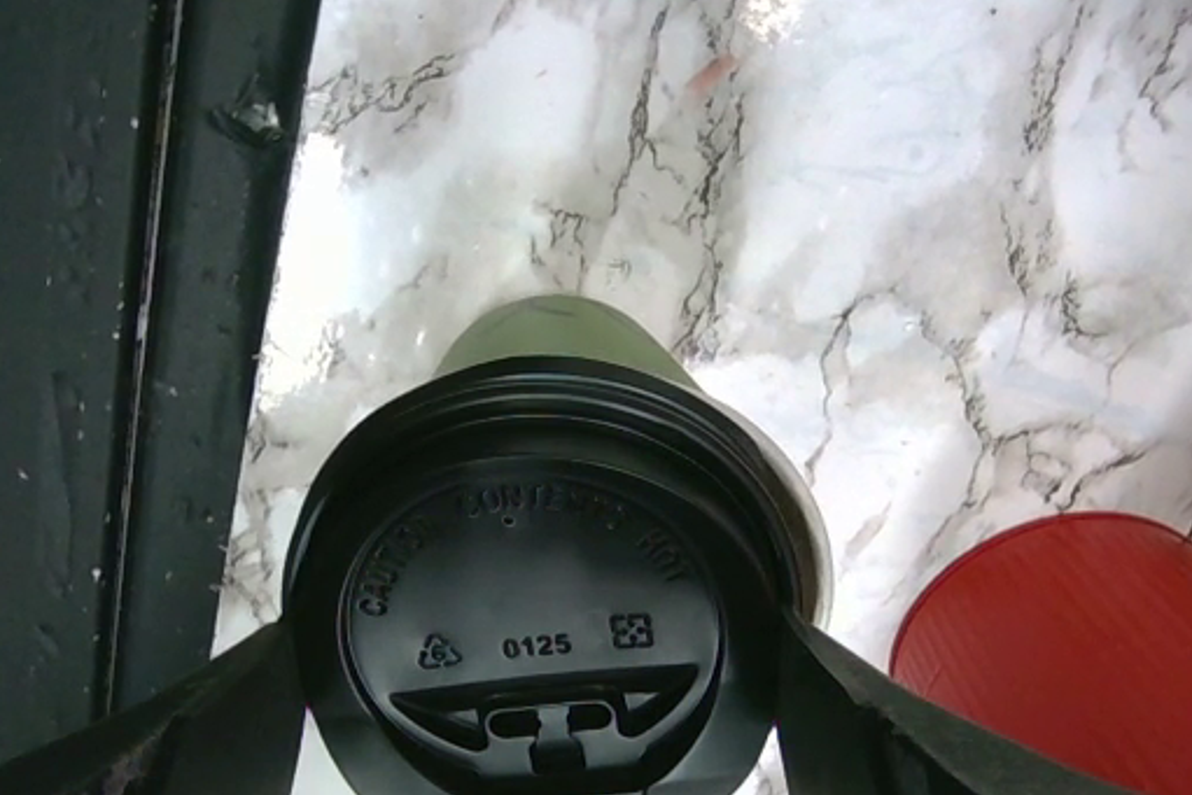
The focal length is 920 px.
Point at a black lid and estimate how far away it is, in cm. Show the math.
Position in the image: (542, 567)
Opposite edges: (294, 540), (772, 677)
Apparent size = sqrt((772 - 294)^2 + (677 - 540)^2) = 497 px
Physical size: about 7.6 cm
Distance = focal length * physical size / apparent size = 920 * 7.6 / 497 = 14.1 cm
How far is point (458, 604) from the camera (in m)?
0.137
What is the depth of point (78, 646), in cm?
30.2
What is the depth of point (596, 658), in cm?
14.0
